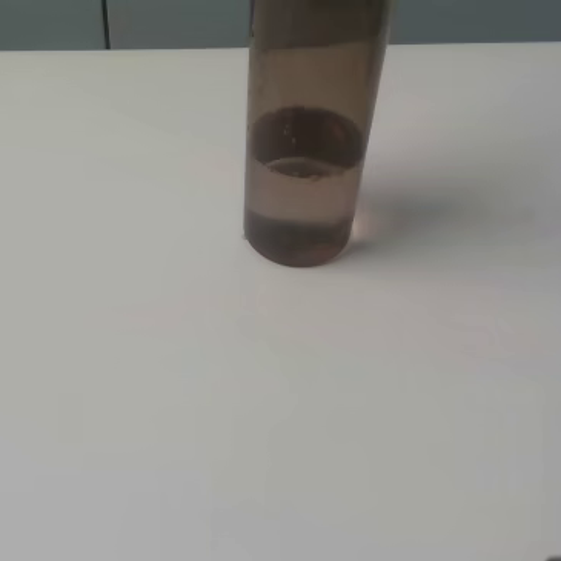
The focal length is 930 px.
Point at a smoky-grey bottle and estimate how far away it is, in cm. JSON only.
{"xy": [315, 49], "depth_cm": 41.6}
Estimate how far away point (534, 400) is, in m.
0.45
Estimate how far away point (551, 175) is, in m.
0.56
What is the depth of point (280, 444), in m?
0.43
